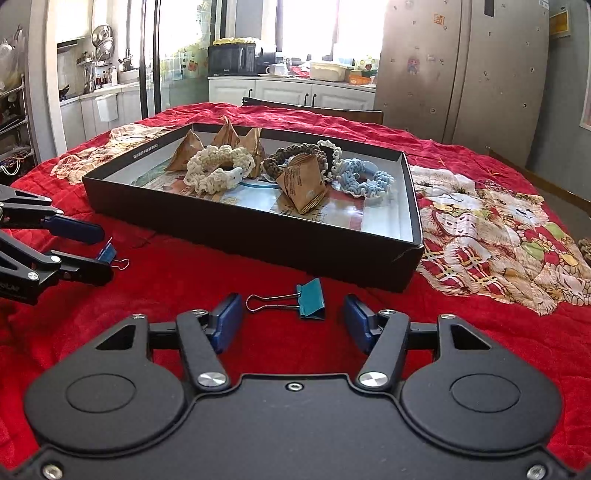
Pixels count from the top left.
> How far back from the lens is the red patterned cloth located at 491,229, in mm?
253 mm
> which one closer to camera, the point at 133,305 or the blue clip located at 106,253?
the point at 133,305
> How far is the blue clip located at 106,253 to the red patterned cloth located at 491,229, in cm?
37.7 cm
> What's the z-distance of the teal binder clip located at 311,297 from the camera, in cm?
16.6 cm
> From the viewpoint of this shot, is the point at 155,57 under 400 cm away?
yes
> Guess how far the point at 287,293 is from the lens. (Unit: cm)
17.6 cm
